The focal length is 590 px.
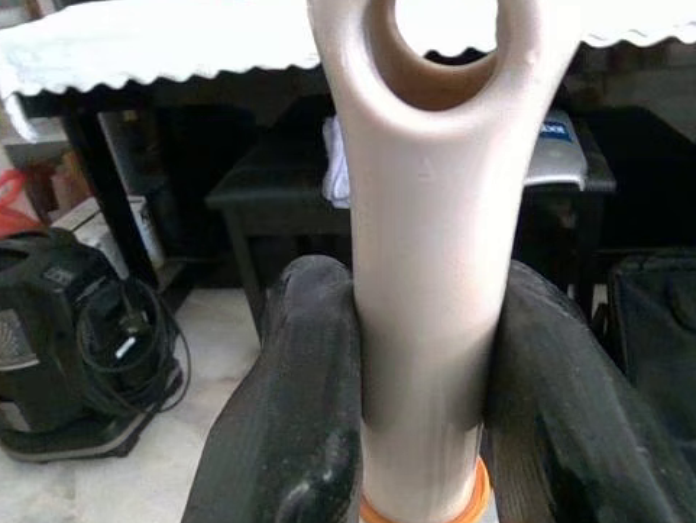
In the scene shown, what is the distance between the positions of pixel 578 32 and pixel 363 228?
0.033 meters

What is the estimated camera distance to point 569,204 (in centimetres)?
93.8

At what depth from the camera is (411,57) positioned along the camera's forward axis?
6.6 cm

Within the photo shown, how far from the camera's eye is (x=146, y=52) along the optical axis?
1036mm

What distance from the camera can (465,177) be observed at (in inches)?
2.48

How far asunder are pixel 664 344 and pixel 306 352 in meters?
0.984

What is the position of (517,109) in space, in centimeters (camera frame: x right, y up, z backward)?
(1.8, 1.6, -6.0)

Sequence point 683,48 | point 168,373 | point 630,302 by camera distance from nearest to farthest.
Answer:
point 683,48 → point 630,302 → point 168,373

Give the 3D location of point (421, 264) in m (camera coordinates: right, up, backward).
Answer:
(0.009, 0.000, -0.071)

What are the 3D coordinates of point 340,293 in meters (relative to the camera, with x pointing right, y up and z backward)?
(-0.001, -0.005, -0.084)

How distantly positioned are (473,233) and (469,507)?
2.35 inches

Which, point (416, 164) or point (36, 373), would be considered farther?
point (36, 373)

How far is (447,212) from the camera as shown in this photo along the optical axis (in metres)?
0.066

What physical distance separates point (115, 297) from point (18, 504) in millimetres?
425

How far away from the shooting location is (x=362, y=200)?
0.233 feet

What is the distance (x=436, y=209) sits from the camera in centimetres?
6.6

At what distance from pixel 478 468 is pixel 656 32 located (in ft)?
3.102

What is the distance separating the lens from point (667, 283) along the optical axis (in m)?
1.039

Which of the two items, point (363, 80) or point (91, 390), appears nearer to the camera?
point (363, 80)

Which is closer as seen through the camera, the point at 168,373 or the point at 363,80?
the point at 363,80

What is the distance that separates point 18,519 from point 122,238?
0.594m

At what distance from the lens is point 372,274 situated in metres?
0.076

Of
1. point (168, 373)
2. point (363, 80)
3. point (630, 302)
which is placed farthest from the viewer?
point (168, 373)
